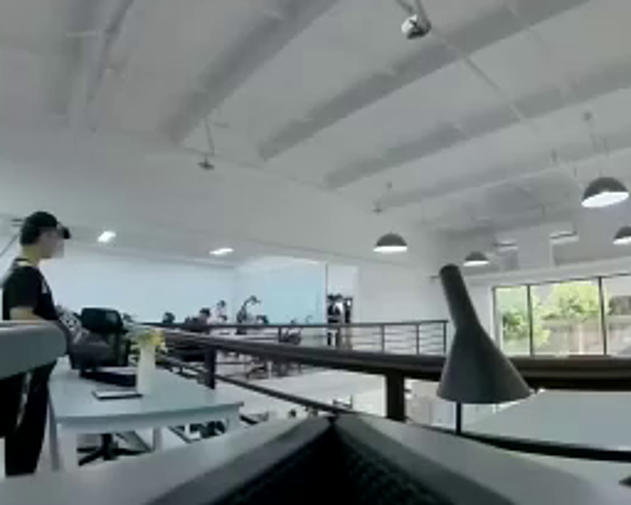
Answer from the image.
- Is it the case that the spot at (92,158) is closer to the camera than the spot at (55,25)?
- No.
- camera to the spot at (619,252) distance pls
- 5.74 m, roughly.
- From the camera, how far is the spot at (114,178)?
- Depth: 5.40 m.
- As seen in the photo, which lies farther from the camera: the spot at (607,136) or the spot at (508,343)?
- That would be the spot at (508,343).
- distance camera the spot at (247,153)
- Estimated at 5.90 m.
